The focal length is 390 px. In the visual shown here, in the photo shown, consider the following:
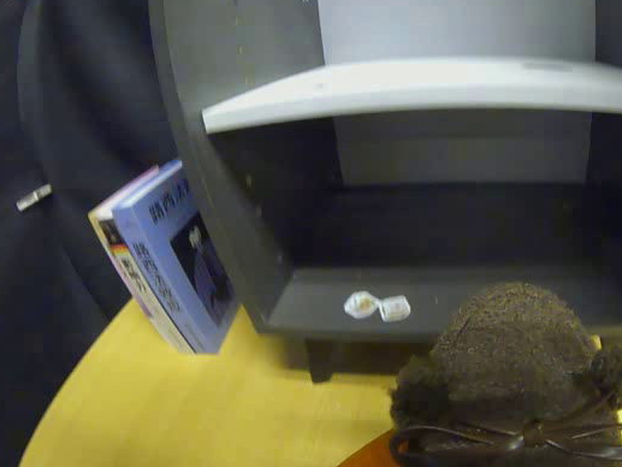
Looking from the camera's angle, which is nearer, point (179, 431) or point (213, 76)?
point (213, 76)

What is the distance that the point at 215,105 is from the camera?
0.27 m

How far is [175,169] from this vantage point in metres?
0.46

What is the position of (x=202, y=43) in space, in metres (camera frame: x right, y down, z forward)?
(-0.089, -0.152, 0.245)

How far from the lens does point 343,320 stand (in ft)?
1.02

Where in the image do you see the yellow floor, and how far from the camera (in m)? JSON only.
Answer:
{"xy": [188, 429], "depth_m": 0.384}

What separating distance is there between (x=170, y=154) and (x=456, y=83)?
687 mm

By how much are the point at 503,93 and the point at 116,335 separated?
652 mm

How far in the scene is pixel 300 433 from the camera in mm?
348

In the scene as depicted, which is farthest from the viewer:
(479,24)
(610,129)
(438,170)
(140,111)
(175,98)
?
(140,111)

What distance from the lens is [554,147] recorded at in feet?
1.42

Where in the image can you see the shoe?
(519, 403)

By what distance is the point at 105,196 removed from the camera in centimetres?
83.6

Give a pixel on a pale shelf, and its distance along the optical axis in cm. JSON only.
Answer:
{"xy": [446, 88], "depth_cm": 19.8}

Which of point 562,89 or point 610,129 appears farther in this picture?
point 610,129

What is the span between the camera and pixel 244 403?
40.2cm

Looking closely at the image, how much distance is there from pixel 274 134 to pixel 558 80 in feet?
0.81

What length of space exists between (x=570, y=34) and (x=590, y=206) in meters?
0.25

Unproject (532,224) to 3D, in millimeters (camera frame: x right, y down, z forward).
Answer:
(233, -14, 373)

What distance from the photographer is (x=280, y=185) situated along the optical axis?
14.75 inches
